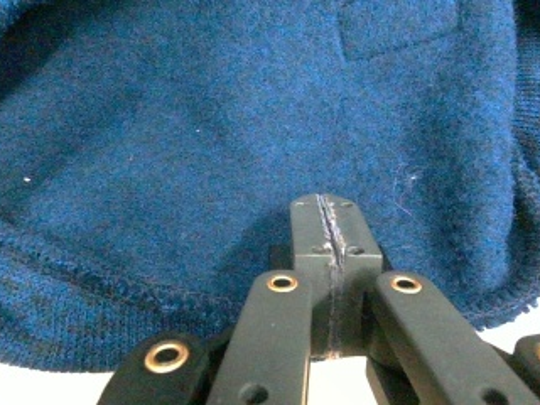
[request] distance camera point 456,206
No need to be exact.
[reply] Approx. 11cm.
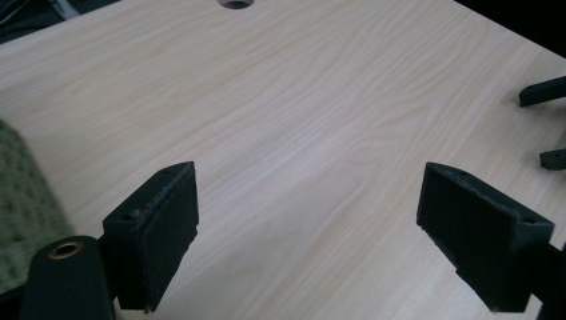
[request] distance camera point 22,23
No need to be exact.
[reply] Approx. 140cm.
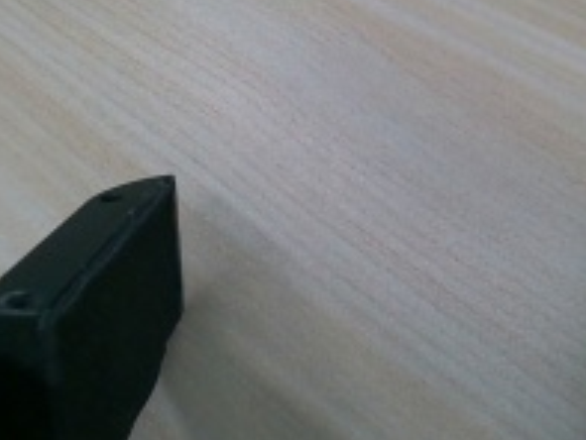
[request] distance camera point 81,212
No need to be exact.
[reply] Approx. 8cm.
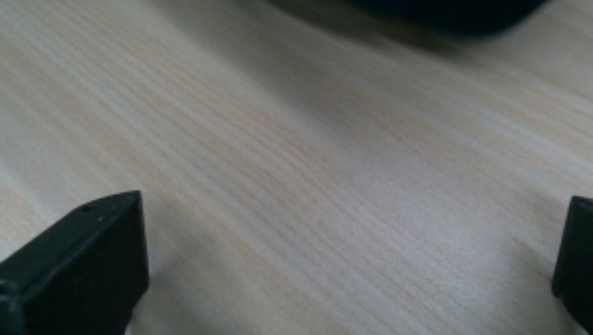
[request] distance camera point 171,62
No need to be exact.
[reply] Approx. 13cm.
